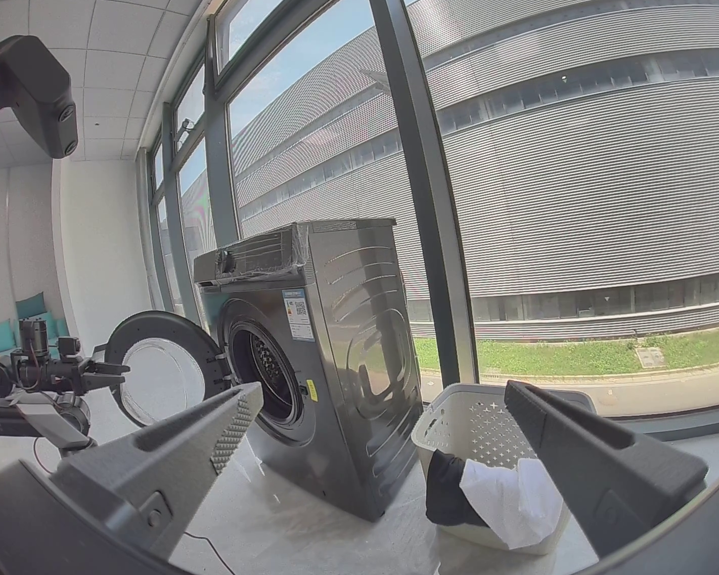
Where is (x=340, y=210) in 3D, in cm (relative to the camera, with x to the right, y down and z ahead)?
(-8.8, -34.3, 113.6)

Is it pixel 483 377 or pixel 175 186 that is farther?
pixel 175 186

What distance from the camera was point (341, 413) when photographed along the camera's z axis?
1.839 feet

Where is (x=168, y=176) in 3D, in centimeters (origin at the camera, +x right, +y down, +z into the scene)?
(-246.0, -132.2, 272.9)

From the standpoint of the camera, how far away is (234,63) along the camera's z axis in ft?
4.409

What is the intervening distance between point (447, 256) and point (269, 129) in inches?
53.44

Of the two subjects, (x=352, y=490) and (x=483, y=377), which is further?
(x=483, y=377)

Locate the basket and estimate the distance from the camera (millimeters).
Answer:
(495,454), 626 millimeters

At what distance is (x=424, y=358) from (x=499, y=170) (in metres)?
0.728

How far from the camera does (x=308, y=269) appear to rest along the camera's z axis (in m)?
0.517

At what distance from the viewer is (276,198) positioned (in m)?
1.447

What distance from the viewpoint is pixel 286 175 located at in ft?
4.426

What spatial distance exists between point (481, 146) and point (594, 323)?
713 millimetres

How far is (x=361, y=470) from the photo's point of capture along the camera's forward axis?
23.48 inches

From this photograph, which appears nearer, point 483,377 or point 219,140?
point 483,377

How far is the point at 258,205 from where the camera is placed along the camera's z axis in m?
1.583

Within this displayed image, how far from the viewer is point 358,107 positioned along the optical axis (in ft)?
3.143

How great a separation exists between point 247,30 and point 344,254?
2.099 metres
